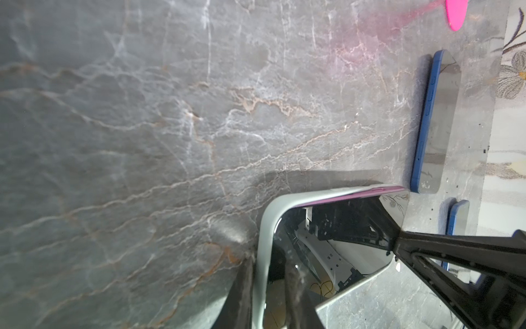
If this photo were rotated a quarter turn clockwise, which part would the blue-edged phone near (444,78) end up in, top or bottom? bottom
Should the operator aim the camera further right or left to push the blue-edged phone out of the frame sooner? left
